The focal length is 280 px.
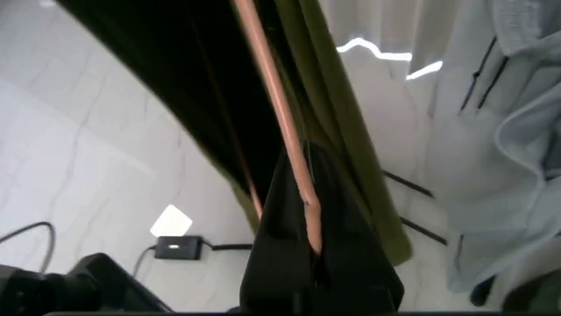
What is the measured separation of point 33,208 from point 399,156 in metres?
1.91

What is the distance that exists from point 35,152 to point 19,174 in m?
0.15

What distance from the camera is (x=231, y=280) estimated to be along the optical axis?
1.13 metres

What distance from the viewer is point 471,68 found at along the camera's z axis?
18.60 inches

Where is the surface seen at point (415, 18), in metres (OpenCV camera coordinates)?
(0.543, -0.547, 1.122)

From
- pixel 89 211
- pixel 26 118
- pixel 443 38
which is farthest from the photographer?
pixel 26 118

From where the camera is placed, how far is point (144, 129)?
5.220 feet

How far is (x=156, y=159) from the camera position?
58.12 inches

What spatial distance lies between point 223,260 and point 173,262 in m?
0.23

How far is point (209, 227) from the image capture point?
124.4cm

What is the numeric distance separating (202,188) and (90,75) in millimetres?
1315

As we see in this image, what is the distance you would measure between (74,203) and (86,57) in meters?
1.16

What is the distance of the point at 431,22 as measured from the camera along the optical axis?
1.07 m

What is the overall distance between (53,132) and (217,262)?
4.733ft

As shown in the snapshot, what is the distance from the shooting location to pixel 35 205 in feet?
5.05

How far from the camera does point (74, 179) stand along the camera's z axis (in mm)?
1552

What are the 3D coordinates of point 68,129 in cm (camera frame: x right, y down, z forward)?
(-131.3, -16.6, 174.5)

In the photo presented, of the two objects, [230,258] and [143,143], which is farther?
[143,143]

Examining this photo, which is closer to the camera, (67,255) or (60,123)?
(67,255)

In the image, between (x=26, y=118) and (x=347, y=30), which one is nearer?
(x=347, y=30)

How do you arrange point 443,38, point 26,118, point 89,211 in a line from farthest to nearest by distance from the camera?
1. point 26,118
2. point 89,211
3. point 443,38

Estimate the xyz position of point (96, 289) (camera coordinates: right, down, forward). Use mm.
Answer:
(-293, 214, 448)
